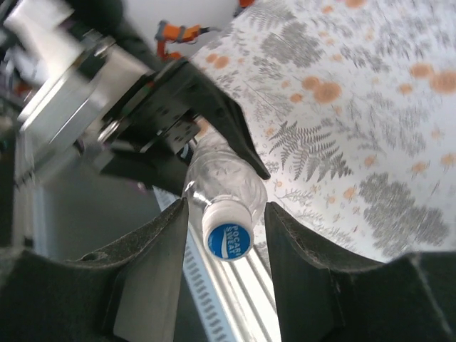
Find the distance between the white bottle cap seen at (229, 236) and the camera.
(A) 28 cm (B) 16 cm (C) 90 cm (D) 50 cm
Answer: B
